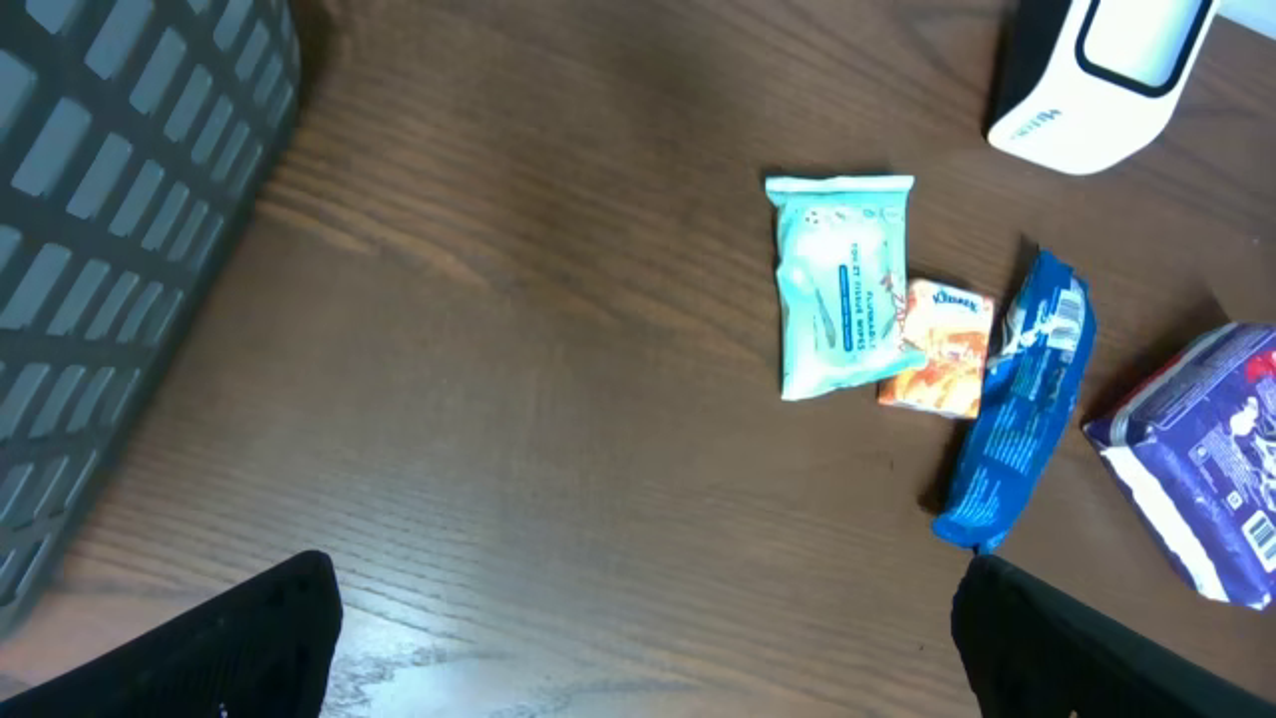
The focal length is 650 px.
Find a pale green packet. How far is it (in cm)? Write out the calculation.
Pixel: (840, 228)
Opposite edges: (839, 178), (851, 385)
Apparent span = √((851 − 839)² + (385 − 178)²) = 207 px
Actual span ≈ 12.2 cm
Distance = focal length × actual span / apparent span = 650 × 12.2 / 207 = 38.3 cm
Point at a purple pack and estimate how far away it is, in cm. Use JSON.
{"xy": [1185, 441], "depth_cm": 37.4}
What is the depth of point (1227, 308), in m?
0.466
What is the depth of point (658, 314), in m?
0.369
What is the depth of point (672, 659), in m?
0.356
